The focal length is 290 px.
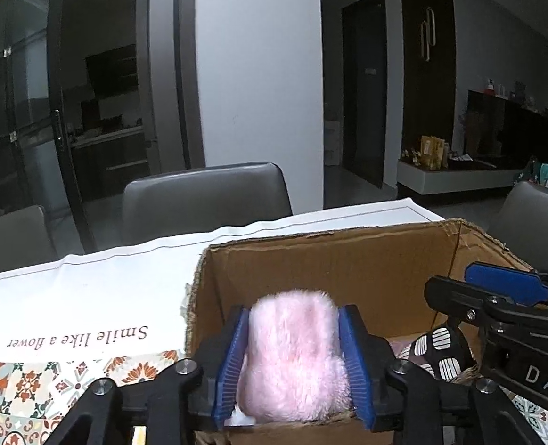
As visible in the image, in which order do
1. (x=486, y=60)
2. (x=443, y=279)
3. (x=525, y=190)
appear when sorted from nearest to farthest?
(x=443, y=279) < (x=525, y=190) < (x=486, y=60)

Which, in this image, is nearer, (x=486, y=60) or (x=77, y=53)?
(x=486, y=60)

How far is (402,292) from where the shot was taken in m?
0.248

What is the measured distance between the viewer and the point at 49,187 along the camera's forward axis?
2.167 metres

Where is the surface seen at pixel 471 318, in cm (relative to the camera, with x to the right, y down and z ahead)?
(8.6, 4.1, 10.0)

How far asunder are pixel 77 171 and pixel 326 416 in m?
3.625

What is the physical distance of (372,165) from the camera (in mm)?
2962

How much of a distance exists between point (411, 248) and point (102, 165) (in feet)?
11.243

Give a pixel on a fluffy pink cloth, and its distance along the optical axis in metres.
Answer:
(291, 362), 0.104 metres

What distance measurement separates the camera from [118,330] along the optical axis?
1.075ft

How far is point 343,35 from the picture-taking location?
2872 millimetres

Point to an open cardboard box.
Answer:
[324, 258]

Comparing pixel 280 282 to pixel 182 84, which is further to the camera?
pixel 182 84

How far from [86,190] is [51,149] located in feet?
2.392

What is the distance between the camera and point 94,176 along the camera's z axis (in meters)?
2.873

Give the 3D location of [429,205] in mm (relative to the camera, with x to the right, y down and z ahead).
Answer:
(1348, -168, 2275)

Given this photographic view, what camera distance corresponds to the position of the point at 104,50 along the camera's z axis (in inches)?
95.97

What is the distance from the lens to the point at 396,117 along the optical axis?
7.633 feet

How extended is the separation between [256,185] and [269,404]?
0.533 m
